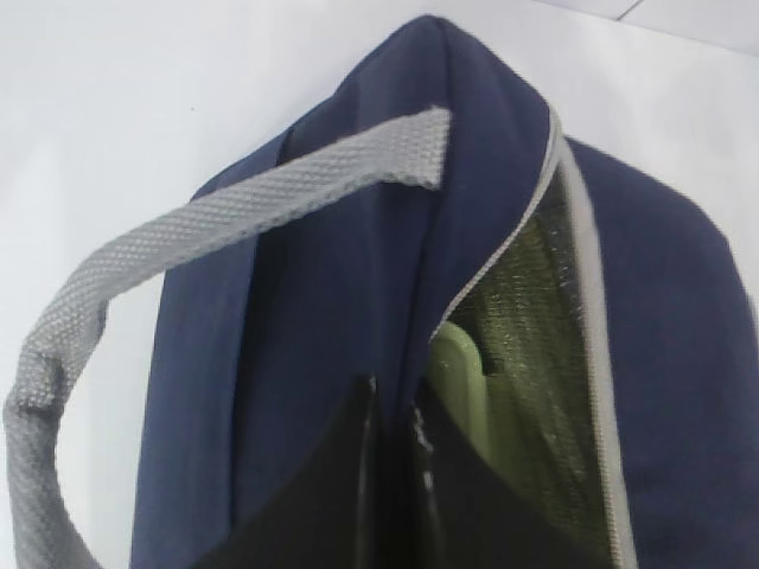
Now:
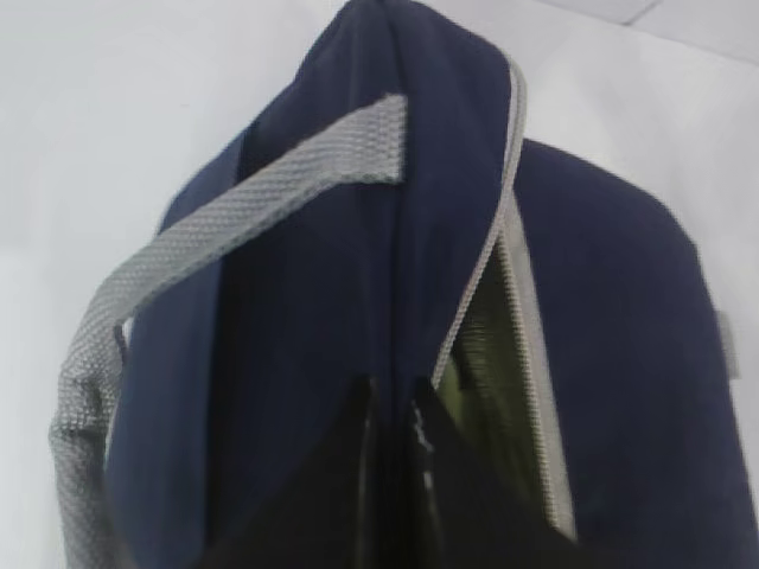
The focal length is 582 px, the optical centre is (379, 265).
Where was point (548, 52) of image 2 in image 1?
[556, 46]
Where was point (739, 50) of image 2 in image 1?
[749, 37]
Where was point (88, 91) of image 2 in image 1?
[116, 97]
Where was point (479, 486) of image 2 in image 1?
on the gripper
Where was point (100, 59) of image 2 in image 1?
[126, 67]
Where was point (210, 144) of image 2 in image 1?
[231, 143]
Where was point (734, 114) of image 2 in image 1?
[746, 101]
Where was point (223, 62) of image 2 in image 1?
[241, 65]
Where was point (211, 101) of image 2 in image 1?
[231, 103]
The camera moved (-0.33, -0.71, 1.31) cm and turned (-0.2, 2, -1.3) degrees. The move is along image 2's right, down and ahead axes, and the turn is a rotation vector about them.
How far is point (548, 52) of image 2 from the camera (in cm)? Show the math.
Same point in image 1: (556, 46)
Lens distortion: small
Without the rotation = (556, 46) rotated by (0.2, -2, 1.3) degrees = (539, 50)
Disparity in x = 539 − 548 = -9 px, too small to triangulate
Depth by eye ≈ 44.1 cm
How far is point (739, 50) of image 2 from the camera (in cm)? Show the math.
Same point in image 1: (749, 37)
Lens distortion: small
Without the rotation = (749, 37) rotated by (0.2, -2, 1.3) degrees = (726, 48)
Disparity in x = 726 − 739 = -13 px
Pixels from centre = 726 − 379 = 347 px
Depth = (focal length × move right − pixels from centre × move ahead) ÷ disparity = (582 × (-0.33) − 347 × 1.31) ÷ (-13) = (-192.06 − 454.57) ÷ (-13) = -646.63 ÷ (-13) = 49.7 cm
